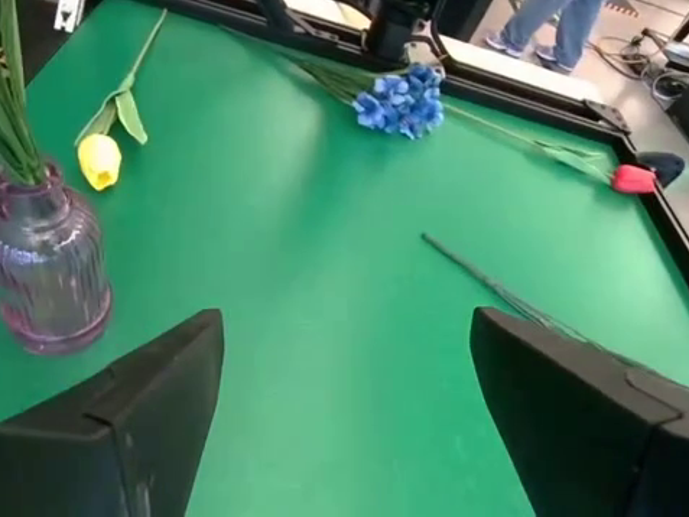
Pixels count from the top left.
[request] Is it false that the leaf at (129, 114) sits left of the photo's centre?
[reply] no
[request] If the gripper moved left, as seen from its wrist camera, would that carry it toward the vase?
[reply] yes
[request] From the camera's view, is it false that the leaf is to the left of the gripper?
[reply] no
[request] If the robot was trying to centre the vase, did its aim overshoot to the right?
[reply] yes
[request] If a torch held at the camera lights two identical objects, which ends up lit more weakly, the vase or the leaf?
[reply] the leaf
